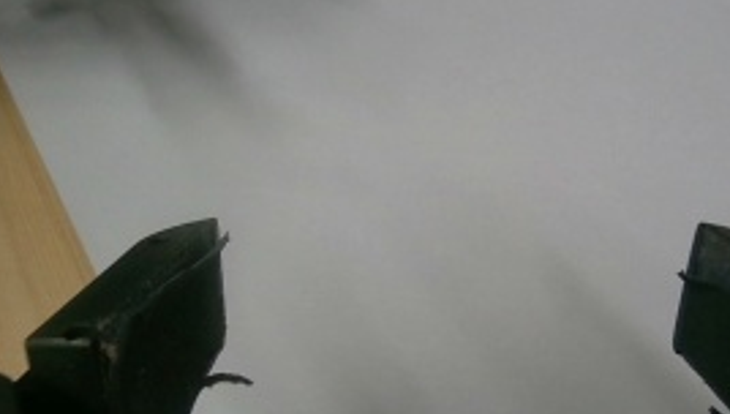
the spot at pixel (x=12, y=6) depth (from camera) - 0.352m
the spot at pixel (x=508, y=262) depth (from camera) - 0.204m
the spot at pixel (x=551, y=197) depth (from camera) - 0.220m
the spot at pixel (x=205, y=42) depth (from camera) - 0.308m
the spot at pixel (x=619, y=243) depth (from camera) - 0.204m
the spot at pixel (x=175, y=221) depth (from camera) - 0.233m
